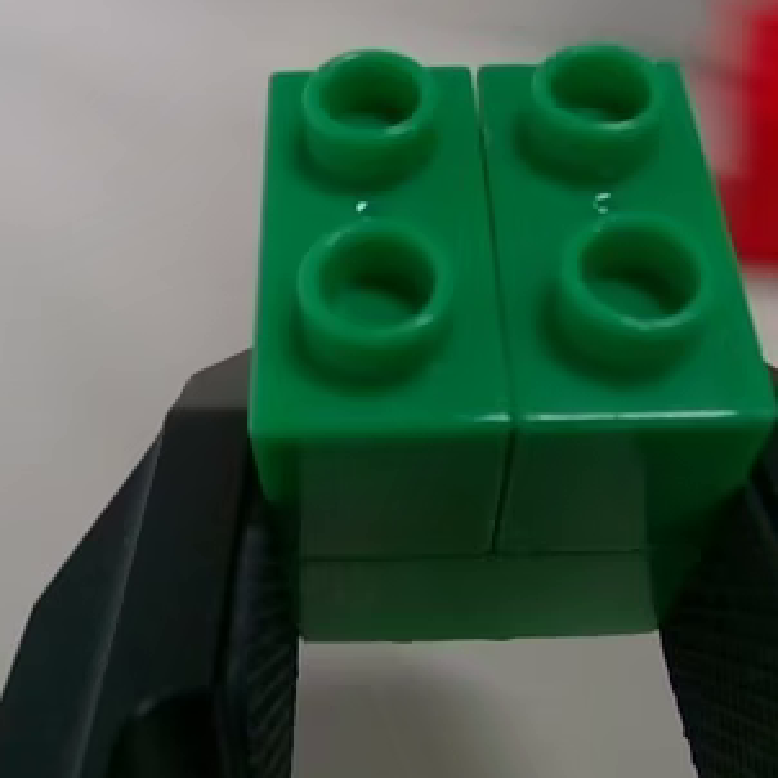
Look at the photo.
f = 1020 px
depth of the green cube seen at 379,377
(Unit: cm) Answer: ~6.7 centimetres.
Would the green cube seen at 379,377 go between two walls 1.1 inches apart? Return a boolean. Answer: True
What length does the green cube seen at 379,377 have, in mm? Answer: ~39 millimetres.
